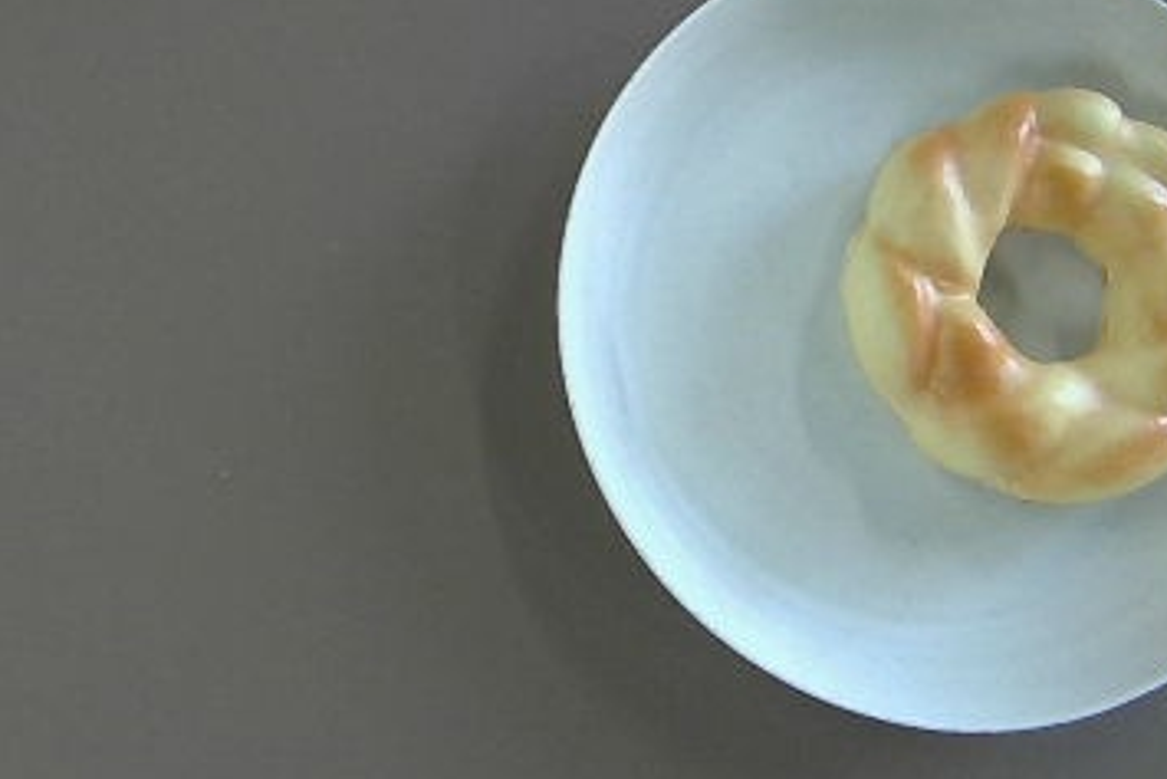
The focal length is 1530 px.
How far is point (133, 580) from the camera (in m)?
0.382
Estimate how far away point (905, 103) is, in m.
0.412
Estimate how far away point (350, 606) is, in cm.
38.2
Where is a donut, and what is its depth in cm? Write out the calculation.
Location: (1093, 428)
Endpoints: (953, 122), (1152, 477)
Apparent span = √((1152 − 953)² + (477 − 122)²) = 407 px
Real span ≈ 10.0 cm
Distance = focal length × real span ÷ apparent span = 1530 × 10.0 ÷ 407 = 37.6 cm
